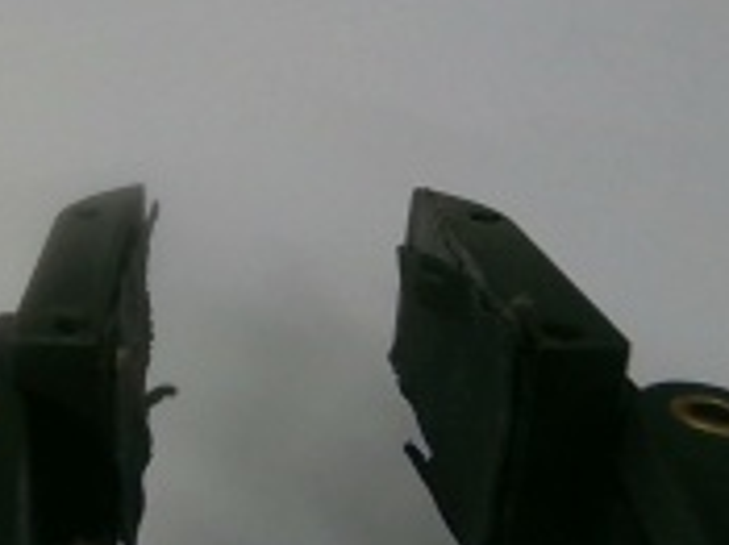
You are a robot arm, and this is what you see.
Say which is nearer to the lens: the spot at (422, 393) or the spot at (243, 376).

spot at (422, 393)

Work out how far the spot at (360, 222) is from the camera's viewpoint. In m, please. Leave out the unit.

0.180

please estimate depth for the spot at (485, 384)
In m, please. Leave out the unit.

0.083

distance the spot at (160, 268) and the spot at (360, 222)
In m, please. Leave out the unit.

0.040

